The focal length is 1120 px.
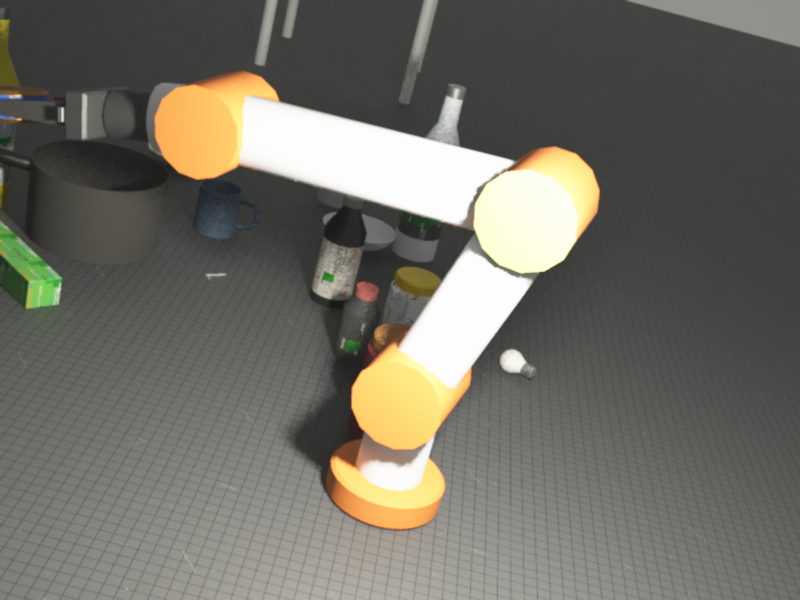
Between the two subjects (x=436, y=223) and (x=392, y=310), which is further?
(x=436, y=223)

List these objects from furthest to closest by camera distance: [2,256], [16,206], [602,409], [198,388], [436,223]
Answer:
[436,223]
[16,206]
[602,409]
[2,256]
[198,388]

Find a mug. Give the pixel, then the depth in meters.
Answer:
[221,209], 1.785 meters

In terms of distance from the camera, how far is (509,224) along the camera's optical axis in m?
1.060

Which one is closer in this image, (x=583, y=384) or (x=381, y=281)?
(x=583, y=384)

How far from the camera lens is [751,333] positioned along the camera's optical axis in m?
2.004

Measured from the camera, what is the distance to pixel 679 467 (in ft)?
4.920

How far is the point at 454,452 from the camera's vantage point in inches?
54.90

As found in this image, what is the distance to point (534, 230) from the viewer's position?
1054 millimetres

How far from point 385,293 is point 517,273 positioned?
690mm

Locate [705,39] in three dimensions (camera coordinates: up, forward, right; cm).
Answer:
(121.2, 522.1, 142.1)

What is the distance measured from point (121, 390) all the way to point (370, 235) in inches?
28.25

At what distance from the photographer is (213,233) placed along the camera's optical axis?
180.2 centimetres

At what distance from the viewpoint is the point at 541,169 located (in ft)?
3.438

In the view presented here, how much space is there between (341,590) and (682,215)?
1.682 meters

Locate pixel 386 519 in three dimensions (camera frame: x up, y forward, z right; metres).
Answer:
(-0.236, 1.209, -0.015)

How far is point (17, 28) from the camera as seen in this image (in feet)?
8.559

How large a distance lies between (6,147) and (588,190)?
3.182ft
